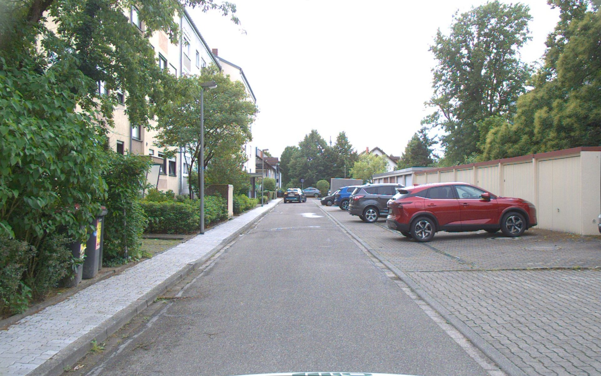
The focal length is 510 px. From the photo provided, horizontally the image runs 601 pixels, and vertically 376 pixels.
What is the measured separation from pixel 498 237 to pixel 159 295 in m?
10.5

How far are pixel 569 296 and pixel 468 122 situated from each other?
147 ft

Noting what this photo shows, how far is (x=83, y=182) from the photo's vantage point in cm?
667

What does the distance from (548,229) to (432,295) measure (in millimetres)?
10398

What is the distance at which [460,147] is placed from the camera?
168 ft

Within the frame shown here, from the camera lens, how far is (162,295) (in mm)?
7407

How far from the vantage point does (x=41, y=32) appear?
21.8 ft

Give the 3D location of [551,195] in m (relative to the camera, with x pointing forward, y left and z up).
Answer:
(16.02, -7.80, -0.32)

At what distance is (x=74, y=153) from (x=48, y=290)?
1.73 meters

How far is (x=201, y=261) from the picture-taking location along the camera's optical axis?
34.1 feet

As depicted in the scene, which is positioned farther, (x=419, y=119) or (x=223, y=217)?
(x=419, y=119)

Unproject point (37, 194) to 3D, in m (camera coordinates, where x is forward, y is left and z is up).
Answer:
(5.60, 2.97, -0.10)

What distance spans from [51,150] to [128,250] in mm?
4046

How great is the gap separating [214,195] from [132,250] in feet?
43.3

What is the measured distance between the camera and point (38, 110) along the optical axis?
19.1 ft

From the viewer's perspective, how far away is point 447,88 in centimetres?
5102

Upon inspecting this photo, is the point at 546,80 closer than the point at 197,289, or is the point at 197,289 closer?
the point at 197,289

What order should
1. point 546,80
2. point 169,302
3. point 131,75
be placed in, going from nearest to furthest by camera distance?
point 169,302 → point 131,75 → point 546,80

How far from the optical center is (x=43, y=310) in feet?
19.3

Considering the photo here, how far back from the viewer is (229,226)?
19.2 metres

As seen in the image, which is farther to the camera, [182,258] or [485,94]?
[485,94]

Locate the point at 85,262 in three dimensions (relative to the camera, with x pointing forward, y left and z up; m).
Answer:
(7.26, 3.16, -1.06)

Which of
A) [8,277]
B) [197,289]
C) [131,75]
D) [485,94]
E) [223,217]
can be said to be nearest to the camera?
[8,277]
